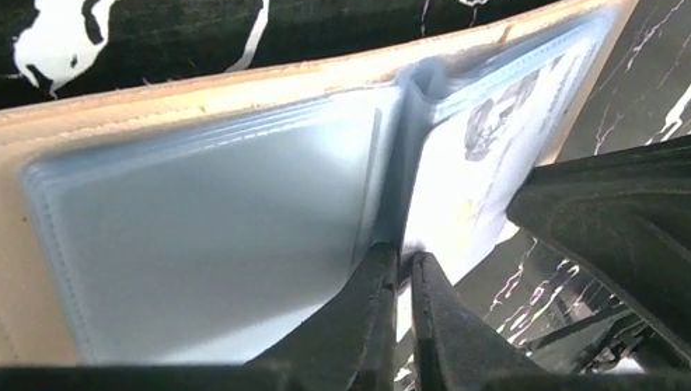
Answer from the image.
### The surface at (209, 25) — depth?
around 10 centimetres

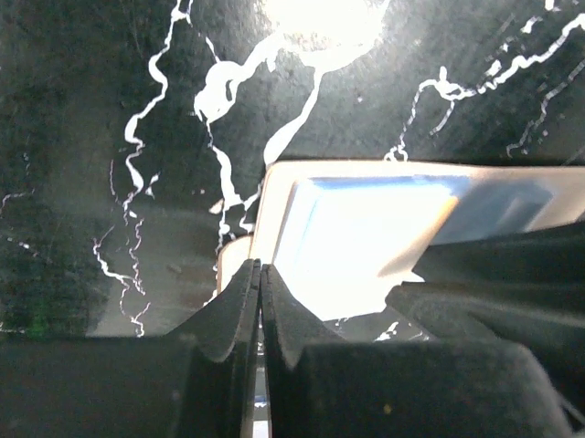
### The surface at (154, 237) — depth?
around 16 centimetres

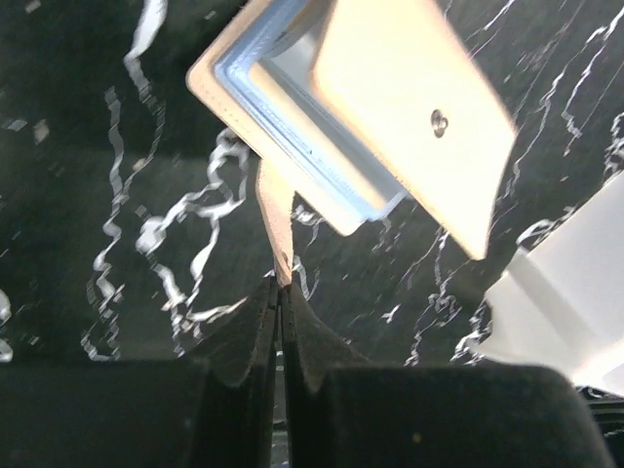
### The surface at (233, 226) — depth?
around 20 centimetres

